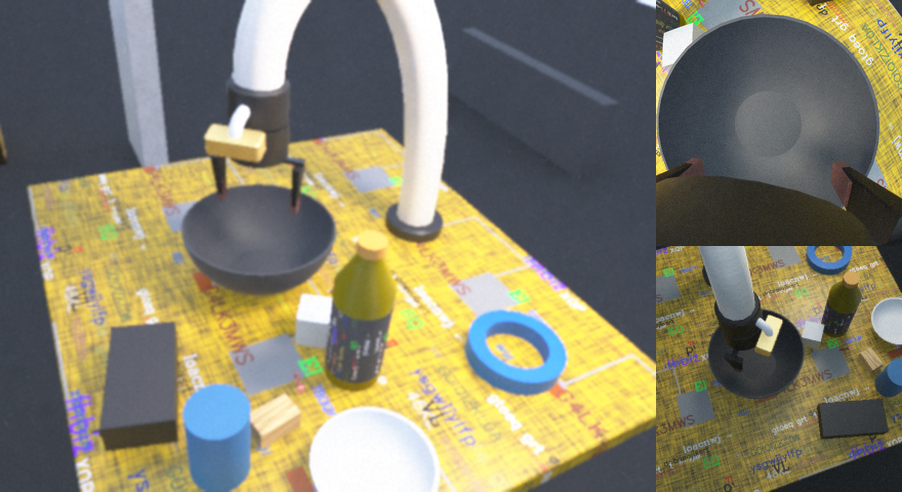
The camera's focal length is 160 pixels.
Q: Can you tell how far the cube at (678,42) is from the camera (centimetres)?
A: Looks like 14.4 centimetres.
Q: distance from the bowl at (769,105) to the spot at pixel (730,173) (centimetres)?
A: Just about 9.5 centimetres.
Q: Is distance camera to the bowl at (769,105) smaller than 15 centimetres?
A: No
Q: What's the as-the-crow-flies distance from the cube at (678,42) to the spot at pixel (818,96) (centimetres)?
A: They're about 16.9 centimetres apart.
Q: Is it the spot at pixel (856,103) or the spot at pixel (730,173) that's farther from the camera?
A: The spot at pixel (730,173) lies farther out.
